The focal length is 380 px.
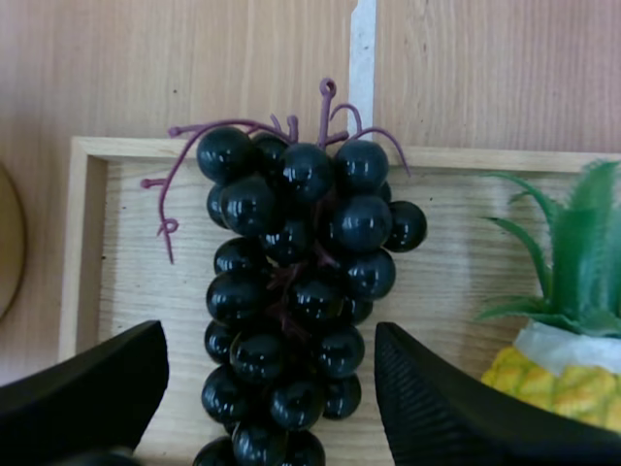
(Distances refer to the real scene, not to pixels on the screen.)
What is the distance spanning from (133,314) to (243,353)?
0.084 meters

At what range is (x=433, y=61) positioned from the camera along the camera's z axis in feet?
0.576

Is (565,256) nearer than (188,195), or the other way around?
(565,256)

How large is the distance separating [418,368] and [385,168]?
7.7 cm

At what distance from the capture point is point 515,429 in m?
0.055

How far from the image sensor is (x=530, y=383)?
0.119 metres

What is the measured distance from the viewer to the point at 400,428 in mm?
91

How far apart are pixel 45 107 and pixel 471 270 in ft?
0.752

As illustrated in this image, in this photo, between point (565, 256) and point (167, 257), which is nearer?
point (565, 256)

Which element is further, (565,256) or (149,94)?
(149,94)

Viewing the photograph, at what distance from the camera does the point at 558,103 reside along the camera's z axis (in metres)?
0.170

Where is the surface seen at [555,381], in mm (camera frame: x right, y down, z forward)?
(74, 45, 115)

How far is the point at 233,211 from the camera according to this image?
12.1cm

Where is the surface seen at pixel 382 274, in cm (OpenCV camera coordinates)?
(2.4, 1.4, 13.5)

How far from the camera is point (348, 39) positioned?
0.180m

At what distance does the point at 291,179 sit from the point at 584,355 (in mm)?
107

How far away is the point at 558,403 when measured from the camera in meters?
0.112

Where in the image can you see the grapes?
(296, 290)
